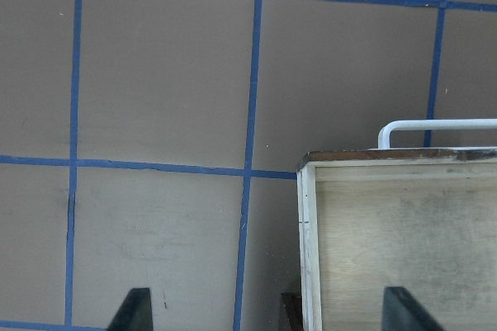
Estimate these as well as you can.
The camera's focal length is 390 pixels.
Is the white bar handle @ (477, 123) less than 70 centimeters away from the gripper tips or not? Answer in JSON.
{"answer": true}
